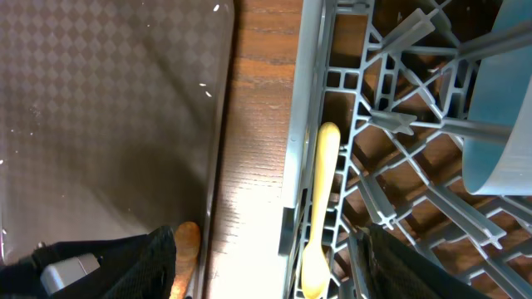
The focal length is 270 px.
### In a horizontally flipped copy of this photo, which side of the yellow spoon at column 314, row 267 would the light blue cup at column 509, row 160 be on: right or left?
left

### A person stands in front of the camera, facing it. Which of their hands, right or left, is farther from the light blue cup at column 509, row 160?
right

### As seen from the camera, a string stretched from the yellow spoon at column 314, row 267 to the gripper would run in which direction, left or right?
left

